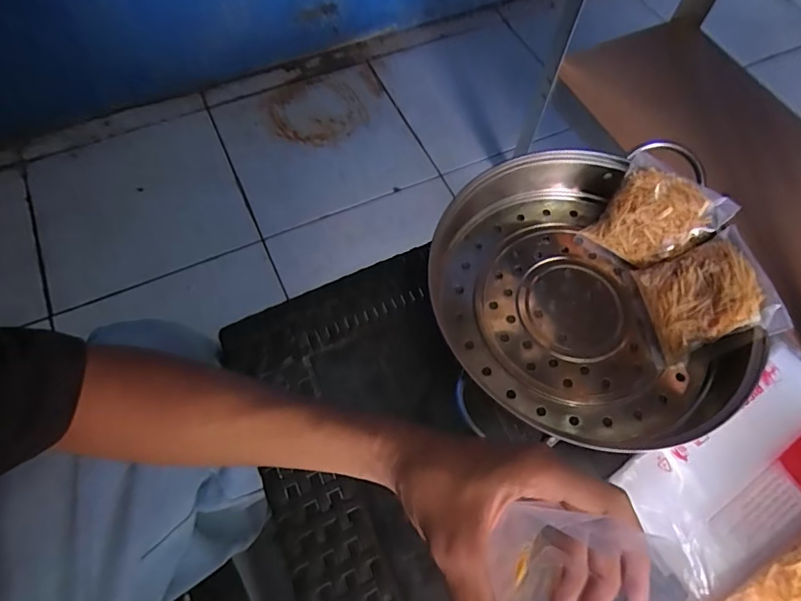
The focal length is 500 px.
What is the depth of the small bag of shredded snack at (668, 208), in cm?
45.8
